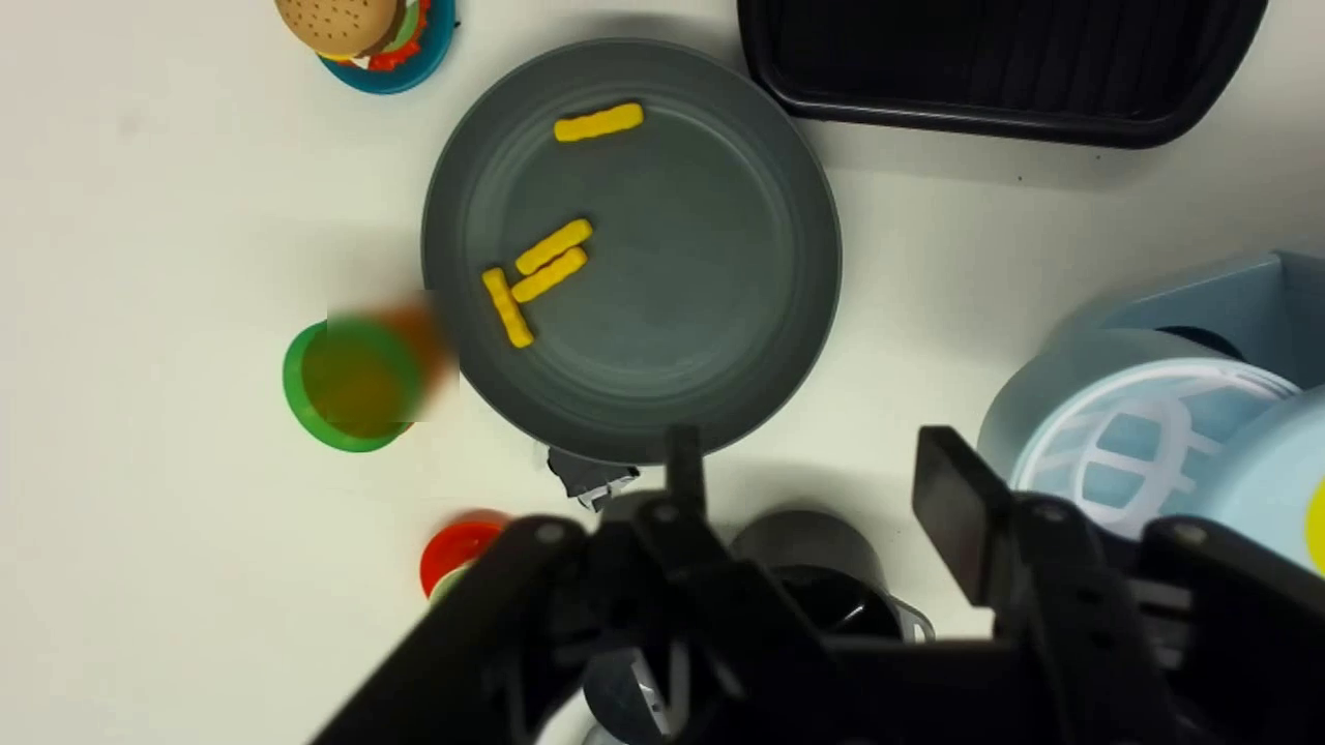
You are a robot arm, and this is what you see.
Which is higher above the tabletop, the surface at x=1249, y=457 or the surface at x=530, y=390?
surface at x=1249, y=457
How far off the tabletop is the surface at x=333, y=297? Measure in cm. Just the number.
0.0
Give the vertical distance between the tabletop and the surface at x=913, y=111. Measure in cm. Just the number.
2.2
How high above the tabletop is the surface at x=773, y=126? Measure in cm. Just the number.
2.4
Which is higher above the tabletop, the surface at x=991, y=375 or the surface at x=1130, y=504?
surface at x=1130, y=504
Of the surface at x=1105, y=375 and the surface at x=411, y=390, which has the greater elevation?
surface at x=1105, y=375
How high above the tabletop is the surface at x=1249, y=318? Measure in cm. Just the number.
4.2
